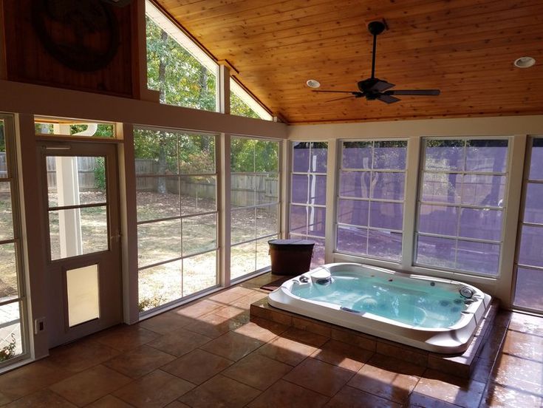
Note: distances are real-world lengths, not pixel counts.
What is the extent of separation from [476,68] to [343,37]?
62.0 inches

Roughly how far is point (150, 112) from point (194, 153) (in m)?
0.98

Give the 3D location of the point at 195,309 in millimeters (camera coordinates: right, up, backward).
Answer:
(-1010, -1397, -5242)

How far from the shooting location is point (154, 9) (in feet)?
16.0

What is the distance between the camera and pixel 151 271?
504 cm

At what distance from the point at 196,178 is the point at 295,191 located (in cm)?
244

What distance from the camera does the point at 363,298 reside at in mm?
5602

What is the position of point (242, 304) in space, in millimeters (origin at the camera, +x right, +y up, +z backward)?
(-393, -1377, -5395)

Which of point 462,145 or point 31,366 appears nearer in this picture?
point 31,366

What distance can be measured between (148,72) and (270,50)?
254 cm

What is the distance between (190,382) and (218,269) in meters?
2.59

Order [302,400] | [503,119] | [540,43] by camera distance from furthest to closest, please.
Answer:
1. [503,119]
2. [540,43]
3. [302,400]

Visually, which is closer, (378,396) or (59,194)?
(378,396)

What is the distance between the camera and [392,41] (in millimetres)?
4422

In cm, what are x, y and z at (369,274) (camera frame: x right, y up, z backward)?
(154, -110, -617)

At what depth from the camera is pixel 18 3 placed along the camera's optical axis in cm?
347

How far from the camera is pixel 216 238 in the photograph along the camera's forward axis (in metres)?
6.00

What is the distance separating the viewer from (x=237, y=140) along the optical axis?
6.17 meters

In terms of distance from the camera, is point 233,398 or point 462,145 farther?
point 462,145

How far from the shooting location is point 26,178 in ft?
11.9

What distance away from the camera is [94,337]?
440cm

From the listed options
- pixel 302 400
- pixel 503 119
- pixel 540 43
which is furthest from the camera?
pixel 503 119

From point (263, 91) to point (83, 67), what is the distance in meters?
2.93
